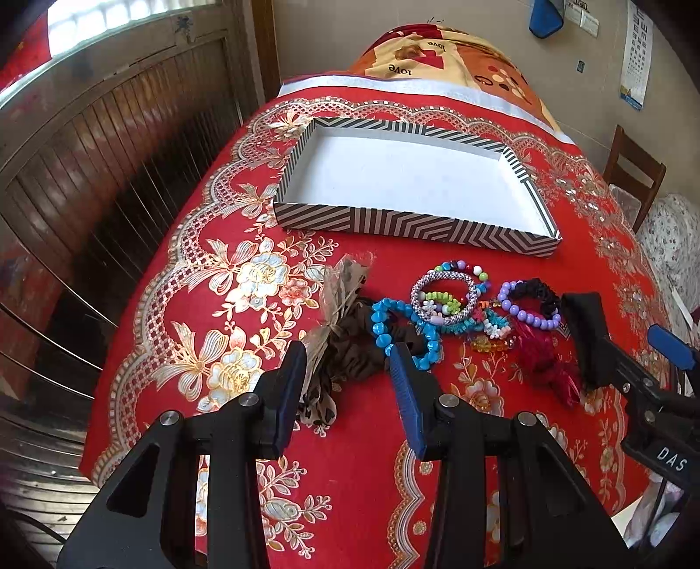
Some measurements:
Q: Between pixel (x=353, y=409) and pixel (x=225, y=233), which is further from where the shot was taken?
A: pixel (x=225, y=233)
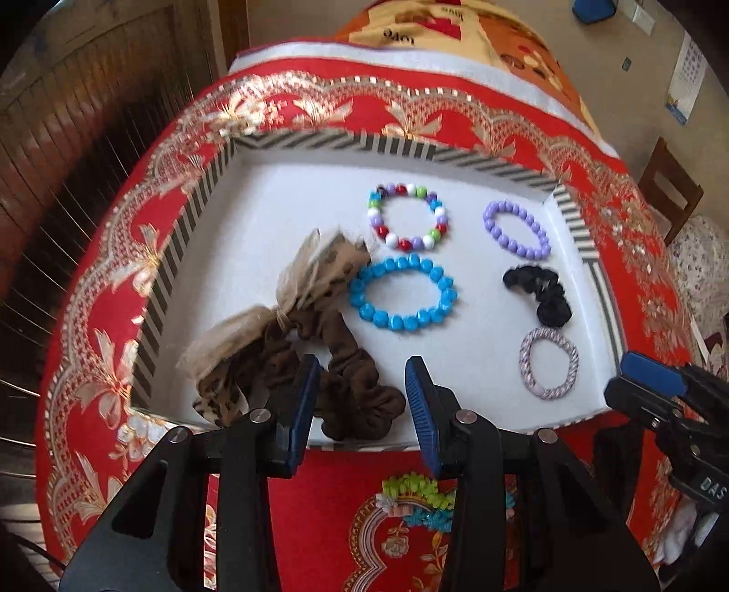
Q: Between pixel (x=466, y=104) and pixel (x=582, y=387), which is further from where the shot was taken?
A: pixel (x=466, y=104)
